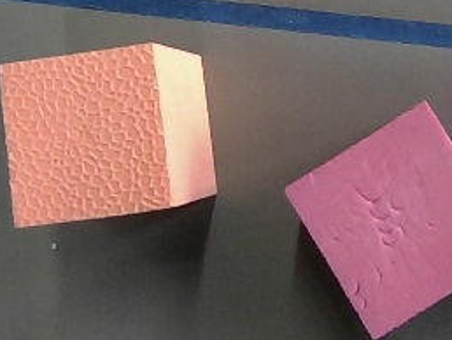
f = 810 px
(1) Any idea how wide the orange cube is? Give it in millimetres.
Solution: 78 millimetres
